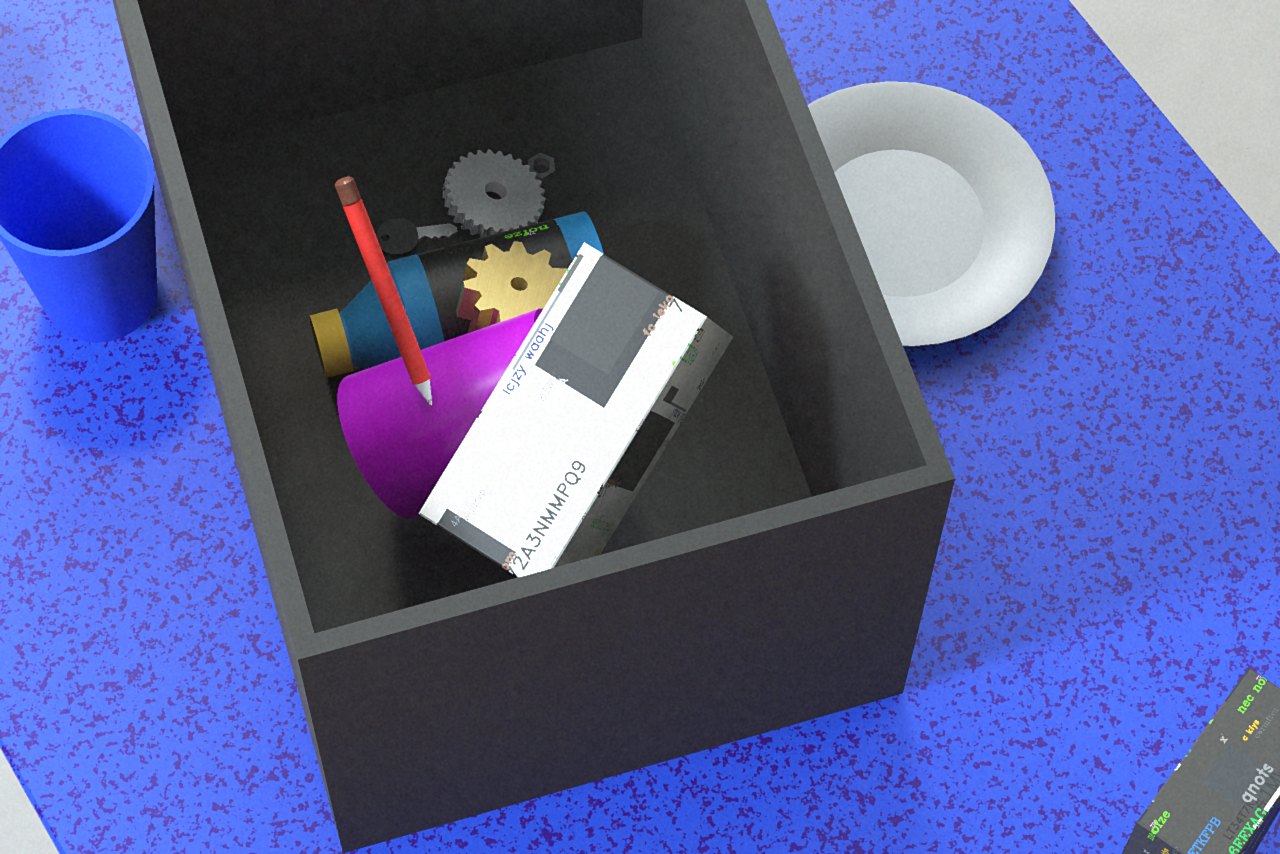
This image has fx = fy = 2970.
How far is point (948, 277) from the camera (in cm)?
143.2
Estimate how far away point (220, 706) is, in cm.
133.1
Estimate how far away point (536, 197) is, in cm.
144.0
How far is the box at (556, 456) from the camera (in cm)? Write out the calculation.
Actual span ≈ 12.9 cm
Edges: (493, 560), (659, 288)
Apparent span = √((659 − 493)² + (560 − 288)²) = 319 px
Depth = focal length × actual span ÷ apparent span = 2970 × 12.9 ÷ 319 = 120.1 cm
